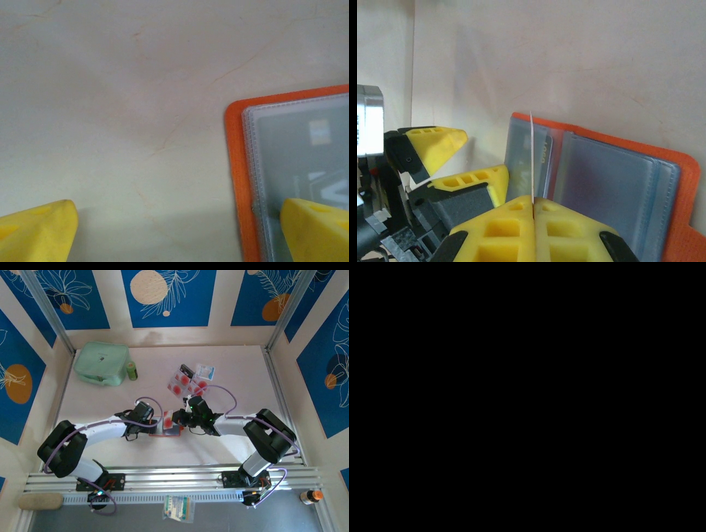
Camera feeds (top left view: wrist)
Lining up the fingers on the greyish card located at [321, 158] means moving them 0.07 m right and 0.02 m up.
Seen from the hand camera, aiming at the open orange card holder located at [236, 164] calls for a shift up.
The open orange card holder located at [236, 164] lies to the gripper's right.
